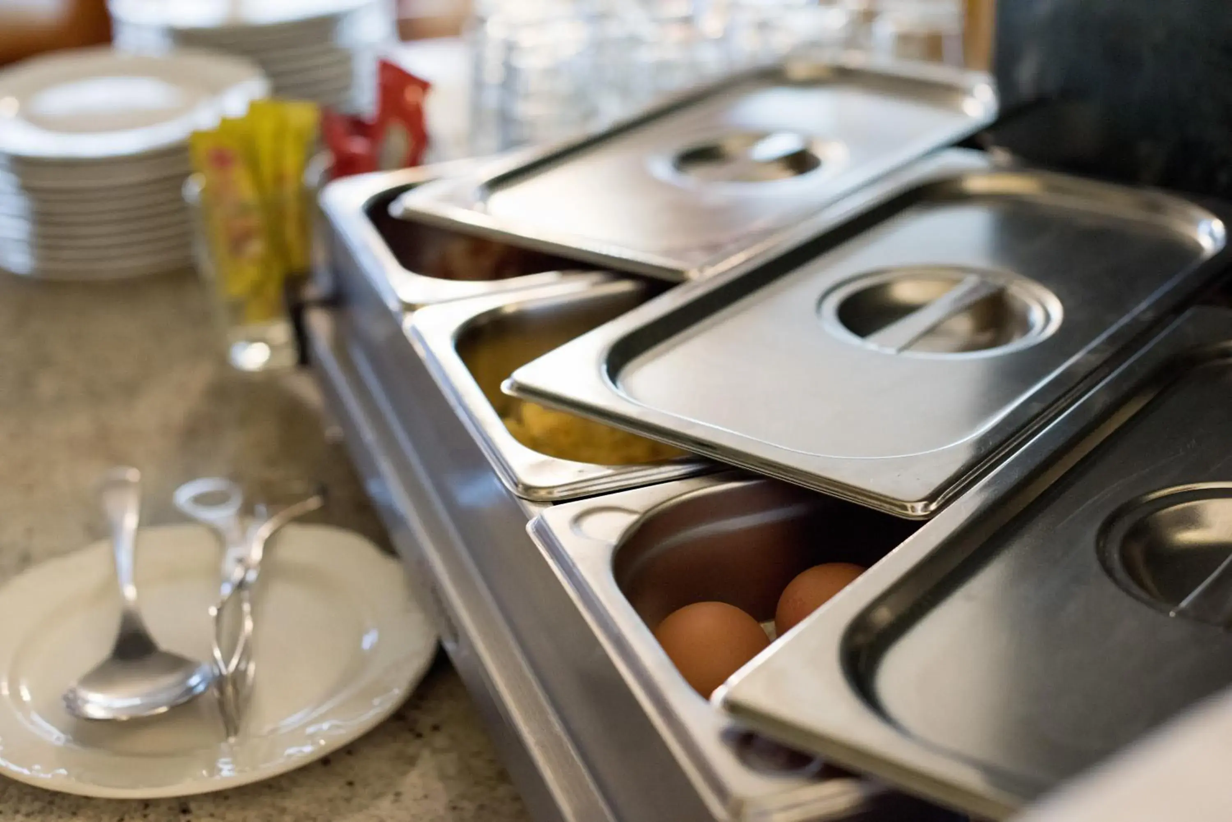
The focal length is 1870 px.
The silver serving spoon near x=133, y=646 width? 7.1 centimetres
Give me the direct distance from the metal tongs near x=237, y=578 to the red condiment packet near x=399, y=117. 40.1 centimetres
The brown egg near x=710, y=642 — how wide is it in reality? 4.6 centimetres
